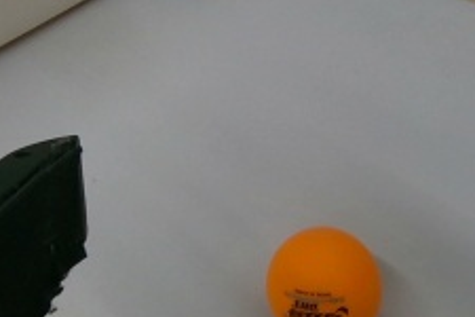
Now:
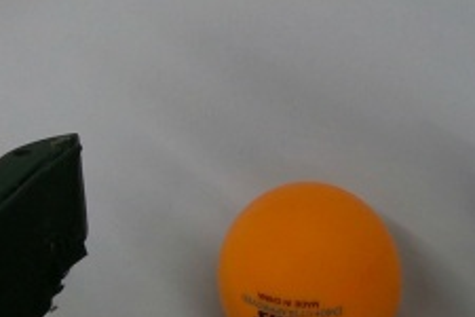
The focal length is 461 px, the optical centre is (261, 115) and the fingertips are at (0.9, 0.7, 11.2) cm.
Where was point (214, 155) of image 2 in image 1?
[255, 209]
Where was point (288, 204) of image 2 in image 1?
[311, 236]
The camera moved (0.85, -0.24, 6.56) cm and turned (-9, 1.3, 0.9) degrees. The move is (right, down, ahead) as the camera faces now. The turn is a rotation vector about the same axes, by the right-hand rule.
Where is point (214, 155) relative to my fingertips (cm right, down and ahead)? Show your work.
Same point in image 1: (255, 209)
Lens distortion: small
Corrected for the turn = (255, 209) rotated by (9, -1.3, -0.9) degrees = (246, 136)
Parallax in x = 246 - 214 = 32 px
Pixels from centre = 246 - 261 = -15 px
Depth = (focal length * move right - pixels from centre * move ahead) / parallax = (461 * 0.85 - (-15) * 6.56) / 32 = (391.85 - (-98.4)) / 32 = 490.25 / 32 = 15.3 cm
Right of the camera = (x - centre x) * depth / focal length = (214 - 261) * 15.3 / 461 = -1.6 cm
Down from the camera = (y - centre y) * depth / focal length = (155 - 115) * 15.3 / 461 = 1.3 cm
From the fingertips = (right, down, depth) - fingertips = (-1.6, 1.3, 15.3) - (0.9, 0.7, 11.2) = (-2.5, 0.6, 4.1) cm
Between the fingers? no
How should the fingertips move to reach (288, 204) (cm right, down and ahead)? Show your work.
Same point in image 1: (311, 236)
Lens distortion: small
Corrected for the turn = (311, 236) rotated by (9, -1.3, -0.9) degrees = (300, 160)
Parallax in y = 160 - 204 = -44 px
Pixels from centre = 160 - 115 = 45 px
Depth = (focal length * move down - pixels from centre * move ahead) / parallax = (461 * (-0.24) - 45 * 6.56) / (-44) = (-110.64 - 295.2) / (-44) = -405.84 / (-44) = 9.2 cm
Right of the camera = (x - centre x) * depth / focal length = (288 - 261) * 9.2 / 461 = 0.5 cm
Down from the camera = (y - centre y) * depth / focal length = (204 - 115) * 9.2 / 461 = 1.8 cm
From the fingertips = (right, down, depth) - fingertips = (0.5, 1.8, 9.2) - (0.9, 0.7, 11.2) = (-0.4, 1.1, -2.0) cm
Between the fingers? yes
